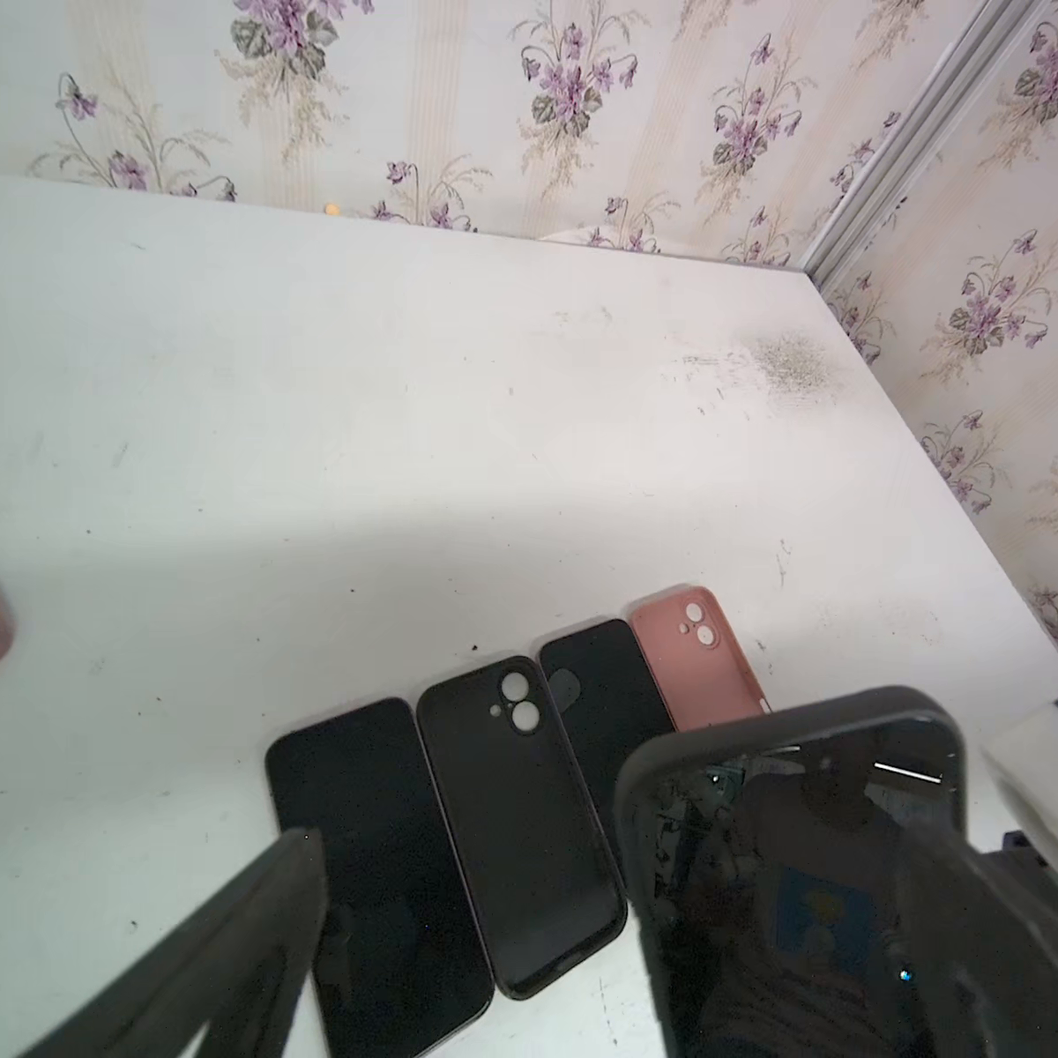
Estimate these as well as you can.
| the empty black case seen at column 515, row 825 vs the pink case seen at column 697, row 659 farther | pink case |
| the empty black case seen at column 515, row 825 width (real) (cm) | 7.9 |
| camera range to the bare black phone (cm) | 28.8 |
